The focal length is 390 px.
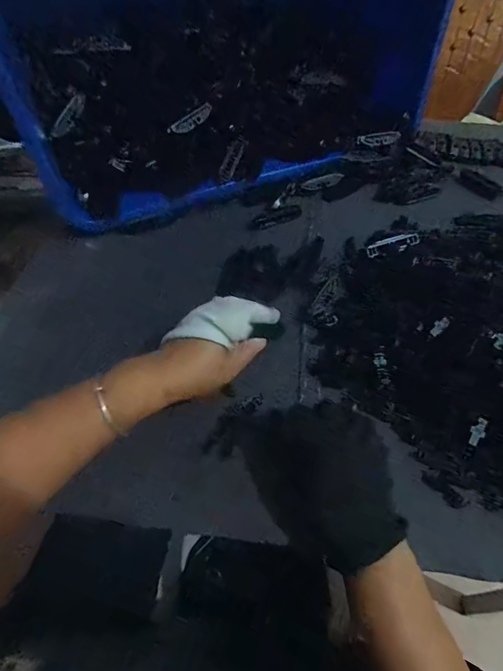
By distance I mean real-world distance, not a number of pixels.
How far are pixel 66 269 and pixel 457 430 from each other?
0.49 m

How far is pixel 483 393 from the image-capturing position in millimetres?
365

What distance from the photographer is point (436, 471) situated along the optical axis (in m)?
0.35

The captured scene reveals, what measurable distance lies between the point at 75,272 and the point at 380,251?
40.3 centimetres

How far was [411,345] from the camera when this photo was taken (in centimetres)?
39.6

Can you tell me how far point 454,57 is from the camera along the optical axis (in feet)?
4.04

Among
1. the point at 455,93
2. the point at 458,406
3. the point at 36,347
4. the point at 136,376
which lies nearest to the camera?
the point at 136,376

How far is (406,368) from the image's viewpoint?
15.39 inches

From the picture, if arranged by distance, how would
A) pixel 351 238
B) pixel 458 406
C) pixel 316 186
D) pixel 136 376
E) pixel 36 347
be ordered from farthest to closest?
pixel 316 186, pixel 351 238, pixel 36 347, pixel 458 406, pixel 136 376

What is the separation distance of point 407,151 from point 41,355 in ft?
2.12

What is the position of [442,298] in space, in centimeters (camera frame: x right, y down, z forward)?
(20.6, -4.0, 42.1)

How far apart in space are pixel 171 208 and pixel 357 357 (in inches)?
13.90

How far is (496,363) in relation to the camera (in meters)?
0.37

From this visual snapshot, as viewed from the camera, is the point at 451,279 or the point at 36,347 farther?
the point at 36,347

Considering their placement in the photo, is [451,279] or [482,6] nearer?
[451,279]

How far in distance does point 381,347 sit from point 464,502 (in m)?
0.16

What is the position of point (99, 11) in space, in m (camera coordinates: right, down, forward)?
(-0.204, -0.435, 0.523)

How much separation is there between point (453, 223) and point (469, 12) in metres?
1.06

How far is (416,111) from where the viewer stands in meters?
0.65

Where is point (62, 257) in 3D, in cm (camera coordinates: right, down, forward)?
(-24.3, -10.1, 50.0)

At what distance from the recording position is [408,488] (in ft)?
1.14

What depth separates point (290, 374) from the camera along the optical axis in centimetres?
42.1

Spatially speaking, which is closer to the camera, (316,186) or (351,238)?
(351,238)
